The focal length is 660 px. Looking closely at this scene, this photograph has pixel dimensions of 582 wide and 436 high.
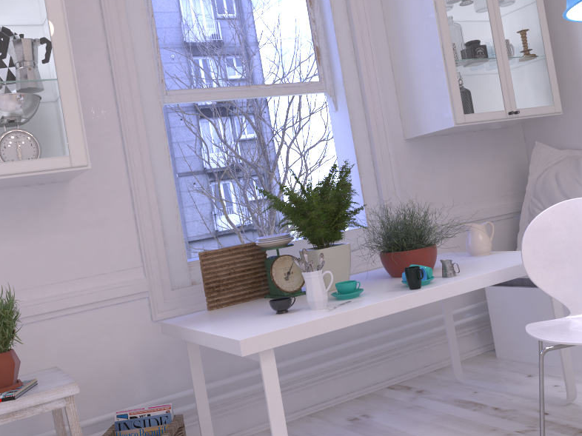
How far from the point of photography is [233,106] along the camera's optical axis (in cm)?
681

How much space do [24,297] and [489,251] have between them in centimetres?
199

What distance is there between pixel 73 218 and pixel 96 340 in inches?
20.2

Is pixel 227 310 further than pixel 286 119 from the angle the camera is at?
No

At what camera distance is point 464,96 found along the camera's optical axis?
3297 millimetres

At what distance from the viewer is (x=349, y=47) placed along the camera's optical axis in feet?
11.5

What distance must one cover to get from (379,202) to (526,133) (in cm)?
119

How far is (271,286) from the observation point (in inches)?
107

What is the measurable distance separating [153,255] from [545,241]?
159 cm

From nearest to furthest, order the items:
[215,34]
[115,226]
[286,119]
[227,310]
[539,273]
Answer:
[539,273], [227,310], [115,226], [215,34], [286,119]

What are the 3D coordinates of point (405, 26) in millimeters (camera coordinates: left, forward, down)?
(-604, 3447, -1014)

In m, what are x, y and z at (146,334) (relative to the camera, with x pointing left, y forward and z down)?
(0.62, 2.83, 0.50)

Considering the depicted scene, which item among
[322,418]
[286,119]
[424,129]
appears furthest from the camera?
[286,119]

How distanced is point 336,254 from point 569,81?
6.59ft

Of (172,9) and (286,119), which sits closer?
(172,9)

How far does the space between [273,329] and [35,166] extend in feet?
3.34

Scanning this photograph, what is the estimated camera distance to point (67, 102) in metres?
2.33

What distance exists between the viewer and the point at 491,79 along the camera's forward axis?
3398 millimetres

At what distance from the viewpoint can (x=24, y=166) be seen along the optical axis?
7.39 feet

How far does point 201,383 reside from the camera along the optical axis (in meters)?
2.59

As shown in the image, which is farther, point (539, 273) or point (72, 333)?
point (72, 333)

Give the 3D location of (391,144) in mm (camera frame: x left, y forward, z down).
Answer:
(-540, 3531, -395)

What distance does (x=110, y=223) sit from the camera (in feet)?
9.13
